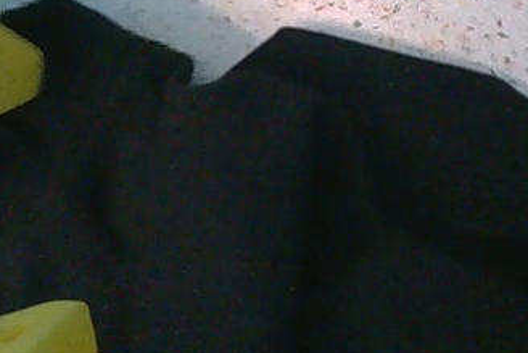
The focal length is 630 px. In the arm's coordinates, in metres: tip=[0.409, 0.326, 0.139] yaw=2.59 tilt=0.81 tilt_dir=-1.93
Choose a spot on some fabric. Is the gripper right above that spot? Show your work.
Fabric: at (321, 245)
Where the gripper would land: (372, 325)
Gap right in the picture ≈ -0.013 m
Gap up in the picture ≈ 0.019 m
Picture right, in the arm's axes = (cos(yaw), sin(yaw)) = (cos(2.59), sin(2.59)) = (-0.852, 0.524)
Picture up, in the arm's axes = (-sin(yaw), cos(yaw)) = (-0.524, -0.852)
Move = gap right × picture right + gap up × picture up = -0.013 × (-0.852, 0.524) + 0.019 × (-0.524, -0.852) = (0.001, -0.023) m
New position = tip + move = (0.409, 0.326) + (0.001, -0.023) = (0.410, 0.303) m
Distance to move = √(0.001² + (-0.023)²) = 0.023 m
Lined up (within 0.02 m)? 0.023 ≥ 0.02, so no
